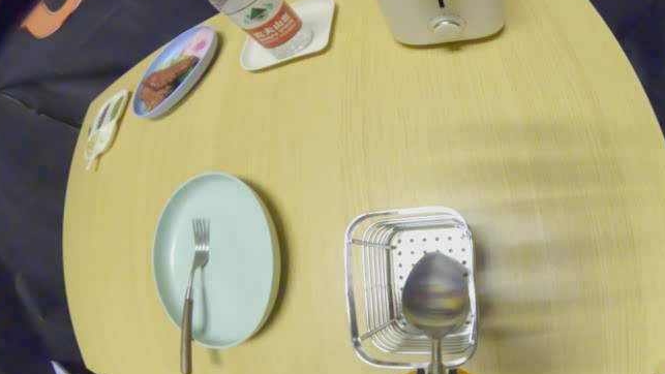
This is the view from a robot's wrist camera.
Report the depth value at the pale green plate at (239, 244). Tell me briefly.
That's 14.1 inches.
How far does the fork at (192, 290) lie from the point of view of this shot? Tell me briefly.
I'd say 14.2 inches.
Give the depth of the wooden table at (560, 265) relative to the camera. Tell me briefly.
About 8.8 inches from the camera.
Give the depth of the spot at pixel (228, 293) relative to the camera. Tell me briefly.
Somewhere near 13.8 inches.
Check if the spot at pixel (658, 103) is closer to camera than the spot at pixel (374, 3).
Yep.
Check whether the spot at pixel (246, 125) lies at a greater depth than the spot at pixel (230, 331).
Yep.
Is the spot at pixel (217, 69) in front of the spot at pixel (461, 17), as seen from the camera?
Nope.
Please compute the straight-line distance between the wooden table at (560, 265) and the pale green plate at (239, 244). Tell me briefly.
About 12.7 inches, straight-line.
